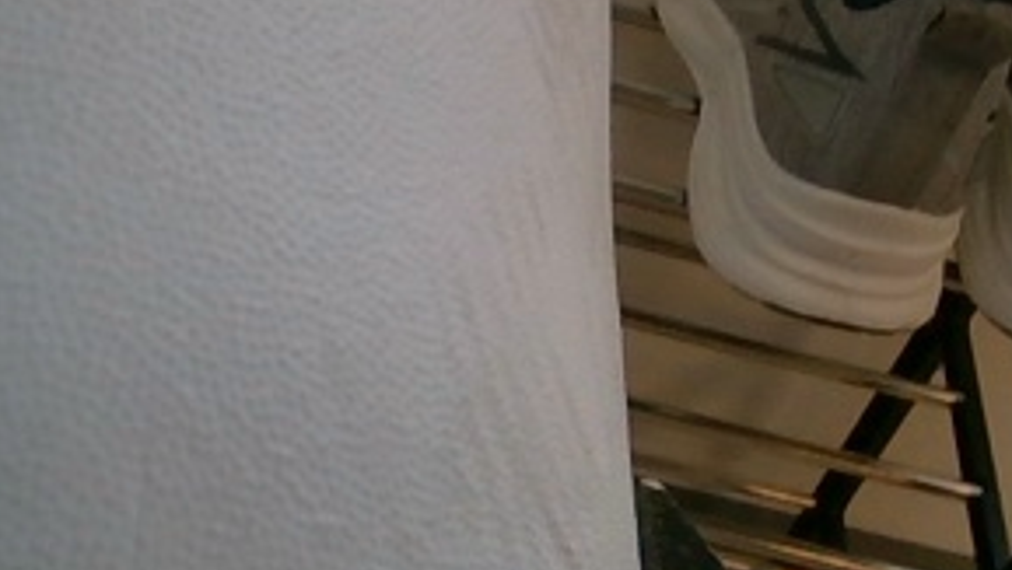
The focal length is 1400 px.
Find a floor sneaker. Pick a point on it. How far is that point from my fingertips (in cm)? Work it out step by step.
Where the fingertips would meet: pixel (579, 531), depth: about 10.0 cm
Floor sneaker: pixel (838, 8), depth: about 36.7 cm
Forward = object depth - fingertip depth = 36.7 - 10.0 = 26.7 cm
Right of the fingertips: about 8.9 cm
Down from the fingertips: about -7.8 cm
Distance = sqrt(forward^2 + right^2 + down^2) = sqrt(26.7^2 + 8.9^2 + (-7.8)^2) = 29.2 cm
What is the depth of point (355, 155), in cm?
6.7
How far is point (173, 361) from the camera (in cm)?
6.0
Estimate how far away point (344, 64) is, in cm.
6.8
